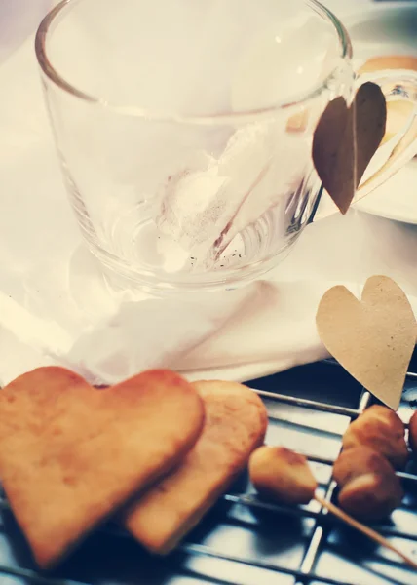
Measured from the camera, the golden brown biscuit @ <201, 467> is 0.288 m away.
A string stretched from the golden brown biscuit @ <201, 467> to the second heart-shaped tag @ <349, 141> would measure 0.109 m.
